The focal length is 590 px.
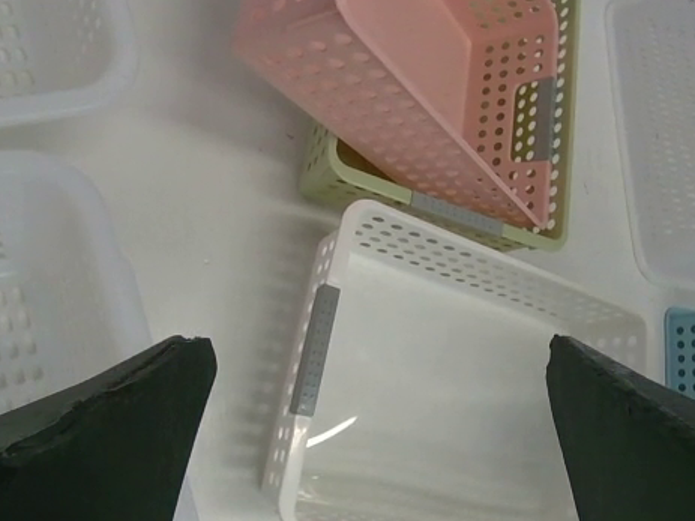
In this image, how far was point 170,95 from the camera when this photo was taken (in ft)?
1.425

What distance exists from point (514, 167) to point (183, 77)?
0.275 metres

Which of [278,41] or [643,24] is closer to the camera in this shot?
[278,41]

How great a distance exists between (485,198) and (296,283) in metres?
0.152

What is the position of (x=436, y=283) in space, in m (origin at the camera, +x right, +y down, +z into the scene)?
(0.075, 0.019, 0.497)

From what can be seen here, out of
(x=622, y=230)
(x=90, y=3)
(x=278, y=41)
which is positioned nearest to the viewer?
(x=278, y=41)

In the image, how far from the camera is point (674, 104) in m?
0.608

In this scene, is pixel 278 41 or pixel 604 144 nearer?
pixel 278 41

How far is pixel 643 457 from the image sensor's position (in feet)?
0.299

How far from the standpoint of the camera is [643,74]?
25.20 inches

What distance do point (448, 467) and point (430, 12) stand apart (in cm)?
38.3

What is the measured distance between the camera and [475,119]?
21.08 inches

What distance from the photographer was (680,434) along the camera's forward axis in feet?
0.264

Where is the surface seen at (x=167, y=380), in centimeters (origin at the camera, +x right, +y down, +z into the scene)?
(-3.8, 2.6, 12.6)

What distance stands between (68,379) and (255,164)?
0.198m

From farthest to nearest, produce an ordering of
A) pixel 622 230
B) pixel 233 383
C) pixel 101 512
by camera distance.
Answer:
pixel 622 230 → pixel 233 383 → pixel 101 512

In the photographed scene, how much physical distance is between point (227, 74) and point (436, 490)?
14.25 inches

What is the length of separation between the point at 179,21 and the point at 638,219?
0.492m

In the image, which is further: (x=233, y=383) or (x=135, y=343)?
(x=233, y=383)

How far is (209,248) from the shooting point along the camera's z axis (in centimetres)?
42.3

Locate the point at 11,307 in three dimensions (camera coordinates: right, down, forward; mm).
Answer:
(-204, 29, 363)

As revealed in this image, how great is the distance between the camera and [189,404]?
0.140 m

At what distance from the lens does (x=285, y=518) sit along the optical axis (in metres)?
0.323
